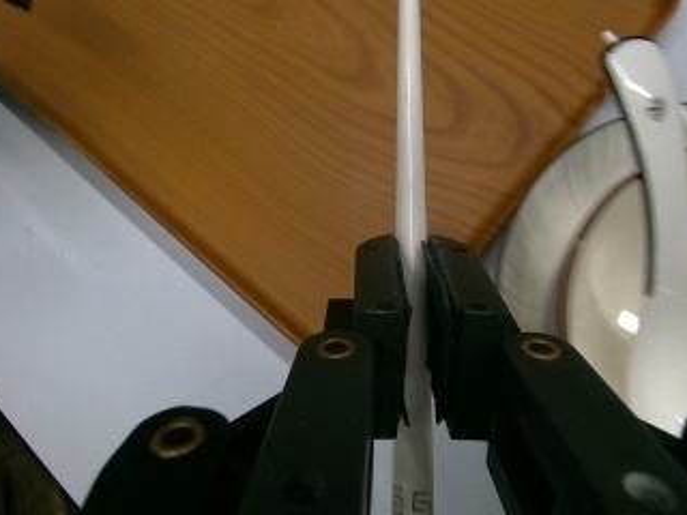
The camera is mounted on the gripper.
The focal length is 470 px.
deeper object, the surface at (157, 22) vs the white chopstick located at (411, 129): surface at (157, 22)
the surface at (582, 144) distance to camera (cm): 17.6
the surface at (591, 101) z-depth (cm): 21.2
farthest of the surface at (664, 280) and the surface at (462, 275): surface at (664, 280)
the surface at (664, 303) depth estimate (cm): 12.9
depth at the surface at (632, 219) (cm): 12.3
